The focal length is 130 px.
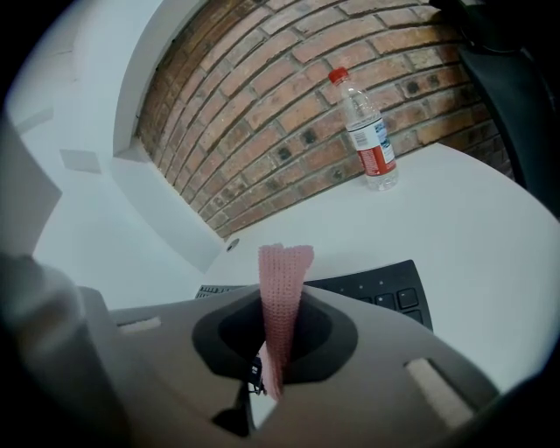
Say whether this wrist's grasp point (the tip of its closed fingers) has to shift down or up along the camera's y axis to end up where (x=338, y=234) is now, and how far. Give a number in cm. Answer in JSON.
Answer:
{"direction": "up", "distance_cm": 2.9}

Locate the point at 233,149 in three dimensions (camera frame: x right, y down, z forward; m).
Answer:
(-0.140, -0.213, 0.354)

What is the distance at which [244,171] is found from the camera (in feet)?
1.278

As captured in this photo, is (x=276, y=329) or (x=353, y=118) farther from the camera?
(x=353, y=118)

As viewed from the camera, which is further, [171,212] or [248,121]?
[171,212]

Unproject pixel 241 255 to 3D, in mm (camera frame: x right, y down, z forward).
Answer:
(-115, 103, 382)

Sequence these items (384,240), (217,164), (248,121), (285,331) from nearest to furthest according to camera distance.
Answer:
(285,331) < (384,240) < (248,121) < (217,164)

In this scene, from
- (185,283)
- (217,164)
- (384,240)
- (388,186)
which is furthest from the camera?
(185,283)

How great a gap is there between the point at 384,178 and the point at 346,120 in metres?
0.120

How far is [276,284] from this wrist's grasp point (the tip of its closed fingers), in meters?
0.041

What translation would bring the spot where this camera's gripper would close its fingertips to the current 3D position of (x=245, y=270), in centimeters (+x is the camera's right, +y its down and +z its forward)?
(-7.8, 6.9, 19.9)

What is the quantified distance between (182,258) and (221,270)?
27.6 centimetres

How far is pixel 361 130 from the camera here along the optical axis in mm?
165

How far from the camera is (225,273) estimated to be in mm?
355

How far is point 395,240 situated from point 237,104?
0.442m

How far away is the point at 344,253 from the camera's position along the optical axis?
18.0 centimetres

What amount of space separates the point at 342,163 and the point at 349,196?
3.88 inches

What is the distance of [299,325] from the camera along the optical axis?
7.8 centimetres

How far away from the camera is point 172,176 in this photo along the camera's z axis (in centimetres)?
48.1

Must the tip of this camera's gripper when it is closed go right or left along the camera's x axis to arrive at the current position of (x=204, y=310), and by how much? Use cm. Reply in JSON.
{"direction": "left", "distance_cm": 3.2}

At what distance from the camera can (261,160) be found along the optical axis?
1.171ft

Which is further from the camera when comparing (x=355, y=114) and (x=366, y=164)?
(x=366, y=164)

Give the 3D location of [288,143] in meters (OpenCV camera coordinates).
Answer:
(0.021, -0.199, 0.311)

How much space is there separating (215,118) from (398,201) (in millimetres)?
483

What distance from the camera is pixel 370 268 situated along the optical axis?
0.454 feet

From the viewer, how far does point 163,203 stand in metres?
0.481

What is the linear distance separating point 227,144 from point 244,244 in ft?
1.049
